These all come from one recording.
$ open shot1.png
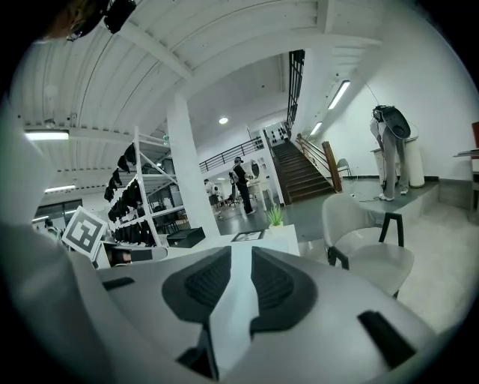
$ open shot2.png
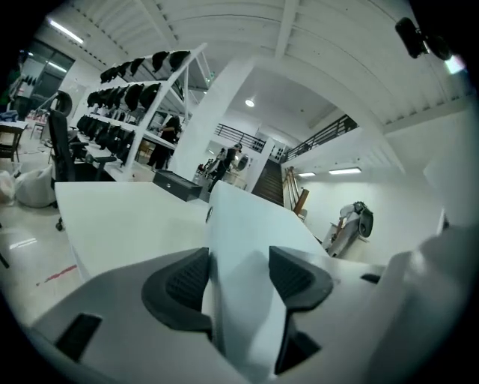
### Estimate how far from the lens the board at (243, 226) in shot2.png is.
0.13 meters

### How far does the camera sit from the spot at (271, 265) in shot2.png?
0.09 meters

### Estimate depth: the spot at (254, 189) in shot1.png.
3.21 meters

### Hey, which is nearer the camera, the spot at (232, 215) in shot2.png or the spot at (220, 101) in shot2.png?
The spot at (232, 215) in shot2.png

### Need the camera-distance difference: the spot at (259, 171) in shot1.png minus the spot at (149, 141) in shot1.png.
2.37 meters

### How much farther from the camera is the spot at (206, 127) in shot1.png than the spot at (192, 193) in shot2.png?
6.06 meters

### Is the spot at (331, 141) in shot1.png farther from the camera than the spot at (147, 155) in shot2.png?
No

